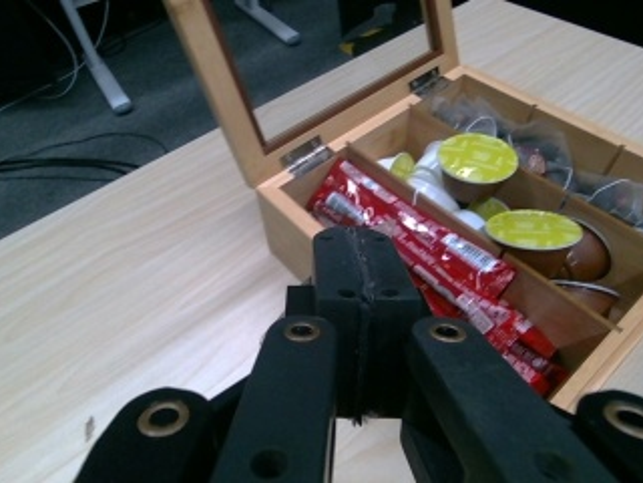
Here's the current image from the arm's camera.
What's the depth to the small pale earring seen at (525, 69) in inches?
There isn't a small pale earring in this view.
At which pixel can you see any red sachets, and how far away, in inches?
(429, 250), 10.6 inches
